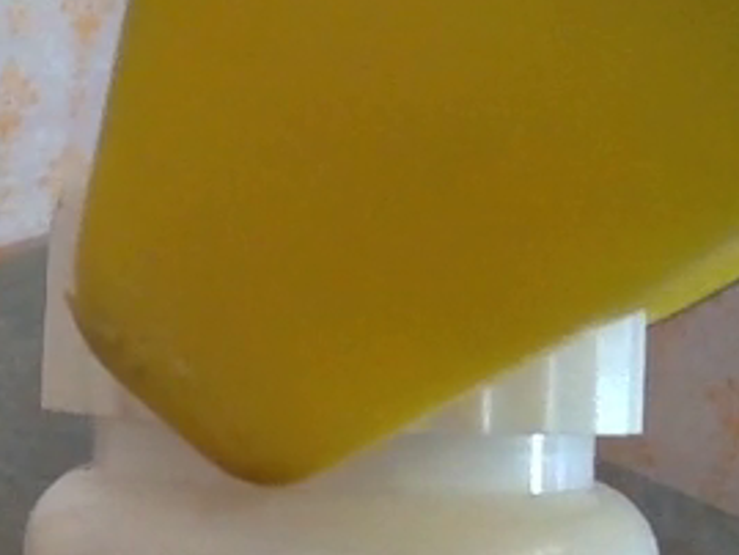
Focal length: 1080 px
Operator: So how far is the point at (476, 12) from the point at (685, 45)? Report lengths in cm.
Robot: Approximately 0.8 cm.
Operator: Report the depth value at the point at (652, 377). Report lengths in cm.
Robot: Around 73.3 cm.
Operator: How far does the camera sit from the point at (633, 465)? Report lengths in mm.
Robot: Close to 749 mm.
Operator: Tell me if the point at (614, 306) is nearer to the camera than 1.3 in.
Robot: no
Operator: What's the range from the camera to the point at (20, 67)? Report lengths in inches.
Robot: Approximately 28.0 in.
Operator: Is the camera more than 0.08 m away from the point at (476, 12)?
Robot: no
